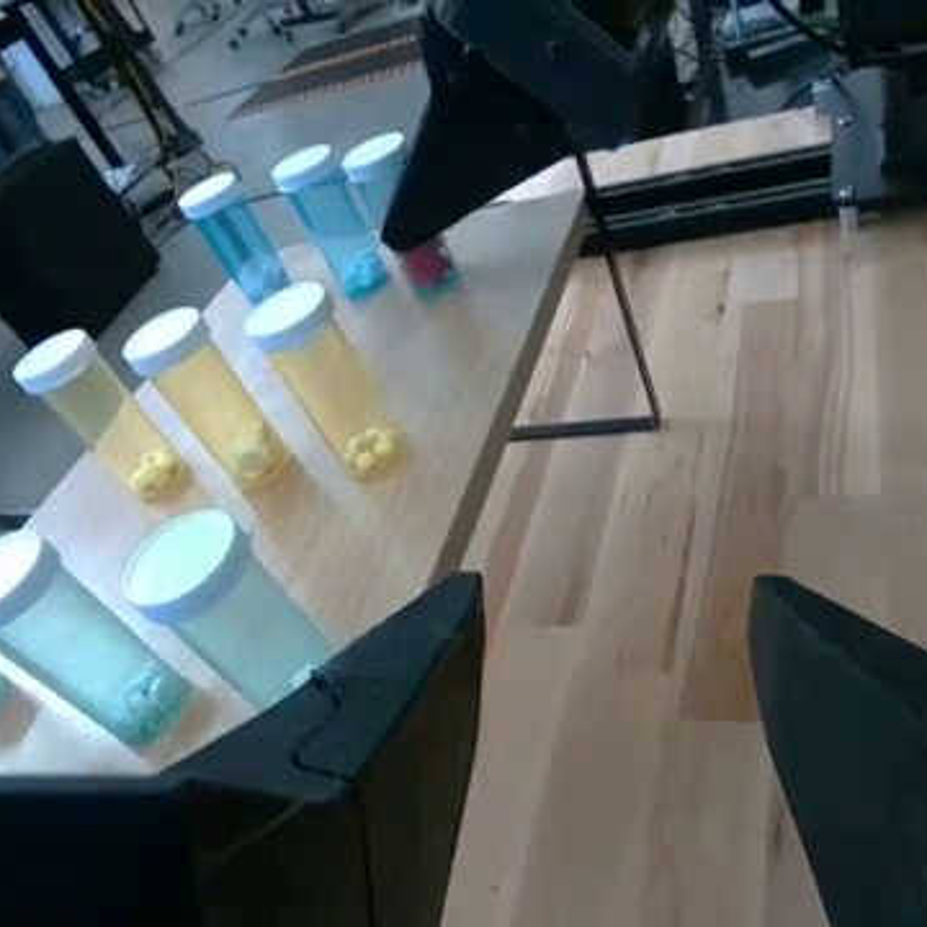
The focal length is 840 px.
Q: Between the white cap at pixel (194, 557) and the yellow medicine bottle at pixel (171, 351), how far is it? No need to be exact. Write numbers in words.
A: four inches
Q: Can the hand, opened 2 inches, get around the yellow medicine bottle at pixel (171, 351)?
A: yes
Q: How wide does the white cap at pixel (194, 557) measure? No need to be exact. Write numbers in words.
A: one inch
